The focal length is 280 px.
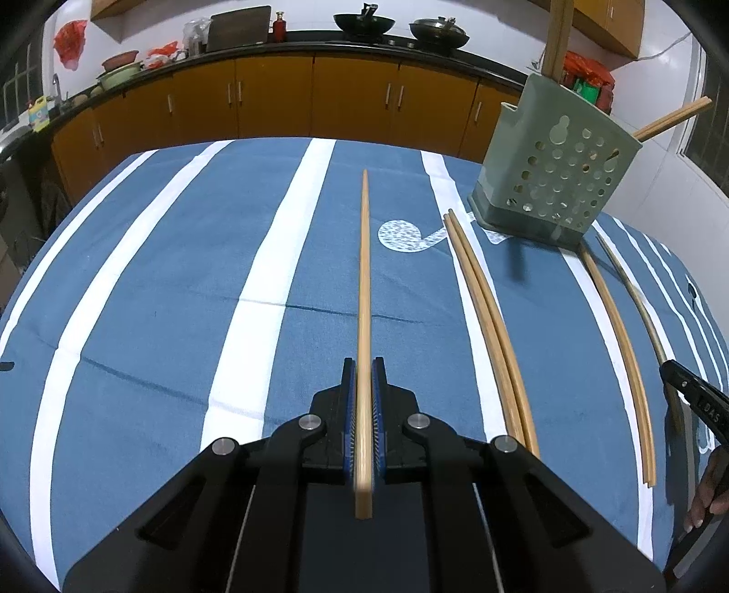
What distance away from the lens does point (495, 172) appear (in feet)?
0.670

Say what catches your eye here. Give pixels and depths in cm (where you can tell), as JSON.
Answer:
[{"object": "darker thin stick", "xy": [649, 325]}, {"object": "single wooden chopstick", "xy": [364, 273], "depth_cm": 16.5}, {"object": "green perforated utensil holder", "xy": [551, 168], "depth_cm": 17.4}]

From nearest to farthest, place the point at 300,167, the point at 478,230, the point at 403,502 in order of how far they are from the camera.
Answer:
the point at 403,502, the point at 478,230, the point at 300,167

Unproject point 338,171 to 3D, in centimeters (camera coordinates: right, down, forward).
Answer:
(-2.4, -12.1, 25.6)

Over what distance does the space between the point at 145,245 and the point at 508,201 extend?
0.298m

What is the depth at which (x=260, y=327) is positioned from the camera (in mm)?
142

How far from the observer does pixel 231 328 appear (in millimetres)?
138

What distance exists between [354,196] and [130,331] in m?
0.199

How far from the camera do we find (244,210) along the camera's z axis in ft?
0.663

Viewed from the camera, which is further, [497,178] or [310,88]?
[310,88]

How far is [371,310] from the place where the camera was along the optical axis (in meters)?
0.158

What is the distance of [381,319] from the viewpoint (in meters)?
0.155

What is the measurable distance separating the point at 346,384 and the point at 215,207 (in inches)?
7.37

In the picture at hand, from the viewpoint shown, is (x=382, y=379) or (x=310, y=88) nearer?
(x=382, y=379)

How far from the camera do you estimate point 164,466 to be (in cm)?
8.6

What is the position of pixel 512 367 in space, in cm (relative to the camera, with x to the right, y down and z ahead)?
(8.5, 4.1, 14.0)

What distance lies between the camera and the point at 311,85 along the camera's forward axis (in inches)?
40.09

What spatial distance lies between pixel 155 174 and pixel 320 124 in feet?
3.866
